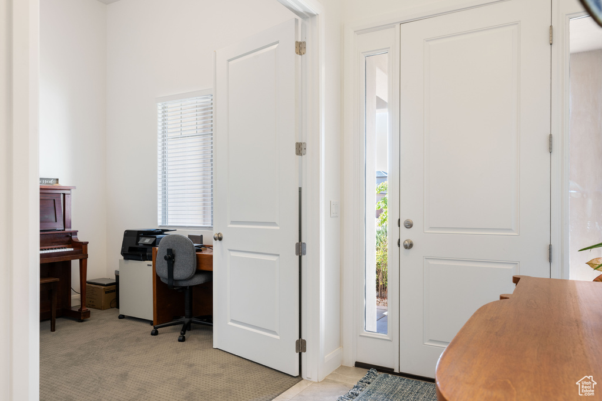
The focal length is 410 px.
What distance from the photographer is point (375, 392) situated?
2277 millimetres

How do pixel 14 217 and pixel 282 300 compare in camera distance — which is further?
pixel 282 300

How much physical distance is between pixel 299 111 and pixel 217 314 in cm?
159

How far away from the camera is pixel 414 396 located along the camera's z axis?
2225 millimetres

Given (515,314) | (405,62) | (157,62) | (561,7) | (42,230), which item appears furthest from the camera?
(157,62)

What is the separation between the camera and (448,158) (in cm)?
242

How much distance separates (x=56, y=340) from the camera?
10.7ft

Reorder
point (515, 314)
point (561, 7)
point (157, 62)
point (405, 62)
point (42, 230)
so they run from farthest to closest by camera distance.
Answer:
point (157, 62)
point (42, 230)
point (405, 62)
point (561, 7)
point (515, 314)

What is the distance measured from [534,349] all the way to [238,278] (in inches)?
89.2

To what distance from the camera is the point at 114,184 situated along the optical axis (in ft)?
15.4

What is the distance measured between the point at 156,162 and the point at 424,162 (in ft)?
9.75

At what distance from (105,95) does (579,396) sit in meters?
5.21

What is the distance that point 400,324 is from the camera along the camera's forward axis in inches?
100

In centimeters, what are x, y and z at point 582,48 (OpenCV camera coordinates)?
(147, -79, 213)

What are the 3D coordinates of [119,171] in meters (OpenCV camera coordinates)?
(-2.06, -0.33, 4.66)

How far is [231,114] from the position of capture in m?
2.92

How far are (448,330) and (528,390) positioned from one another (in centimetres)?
195

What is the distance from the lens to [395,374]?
254 cm

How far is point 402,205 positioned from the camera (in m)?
2.55

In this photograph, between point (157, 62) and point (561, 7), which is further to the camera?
point (157, 62)

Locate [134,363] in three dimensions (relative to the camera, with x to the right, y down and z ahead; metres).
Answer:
(-1.13, 1.11, 2.78)

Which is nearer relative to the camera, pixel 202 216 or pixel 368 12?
pixel 368 12

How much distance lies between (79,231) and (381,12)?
382 cm
